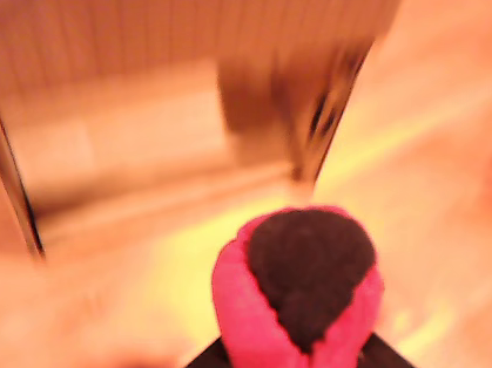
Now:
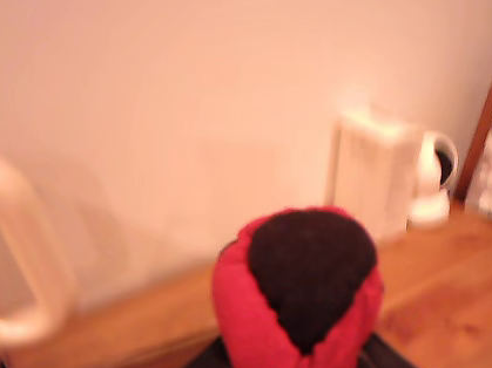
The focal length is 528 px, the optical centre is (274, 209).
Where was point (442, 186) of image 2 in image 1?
out of view
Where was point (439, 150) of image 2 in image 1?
out of view
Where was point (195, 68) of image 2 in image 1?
out of view
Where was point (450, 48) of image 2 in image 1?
out of view
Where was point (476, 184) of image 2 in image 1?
out of view
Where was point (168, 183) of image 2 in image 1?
out of view
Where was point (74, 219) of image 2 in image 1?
out of view
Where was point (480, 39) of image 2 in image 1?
out of view
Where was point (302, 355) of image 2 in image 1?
moved
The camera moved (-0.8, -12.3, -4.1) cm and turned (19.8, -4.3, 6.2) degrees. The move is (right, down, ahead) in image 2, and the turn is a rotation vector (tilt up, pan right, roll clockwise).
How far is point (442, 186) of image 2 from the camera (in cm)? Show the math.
Match in image 1: out of view, so can't triangulate
Estimated depth: about 68.7 cm
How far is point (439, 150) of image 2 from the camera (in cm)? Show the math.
Match in image 1: out of view, so can't triangulate
Estimated depth: about 67.4 cm
